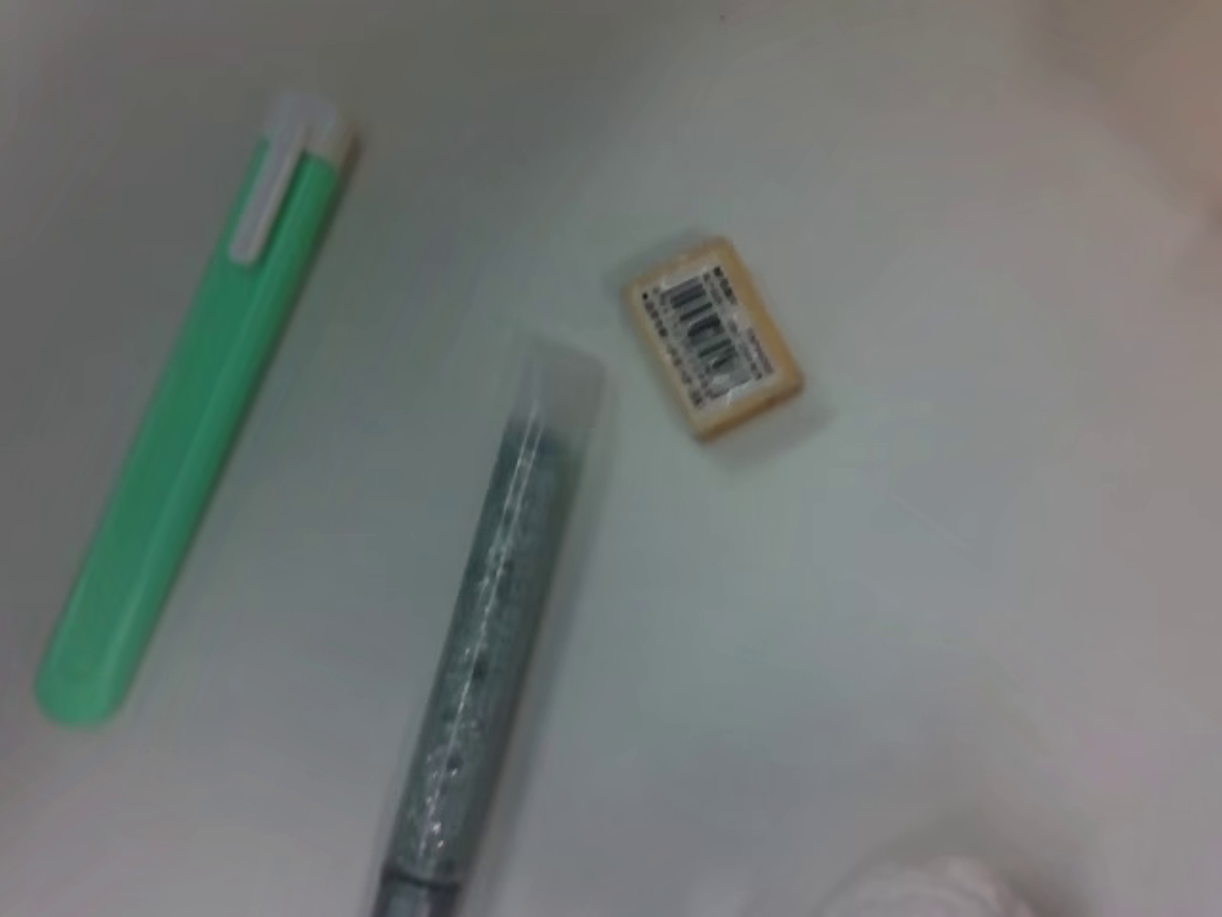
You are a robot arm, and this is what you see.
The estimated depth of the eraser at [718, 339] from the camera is 21.0 cm.
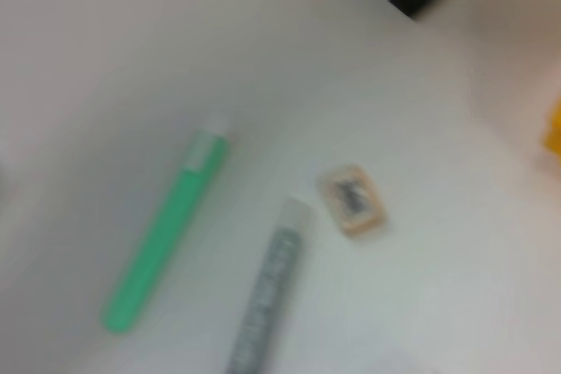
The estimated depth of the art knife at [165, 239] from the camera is 31.3 cm.
